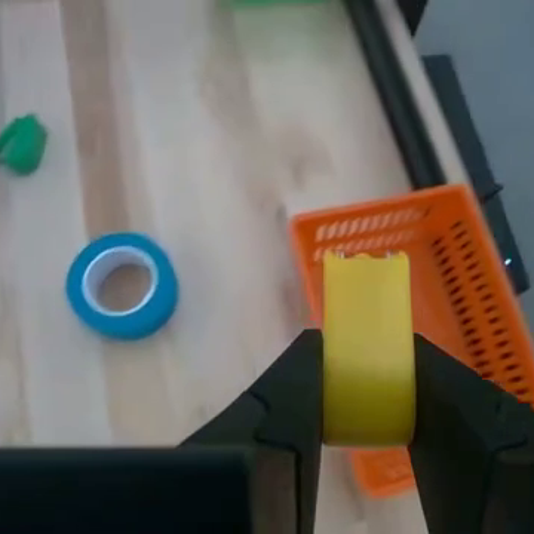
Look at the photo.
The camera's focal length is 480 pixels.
Query: I need the width of the tape roll at [116, 251].
A) 0.07 metres B) 0.03 metres C) 0.02 metres D) 0.01 metres
Result: A
Query: Tell me the distance from the camera to the tape roll at [116, 251].
A) 0.13 metres B) 0.29 metres
Result: B
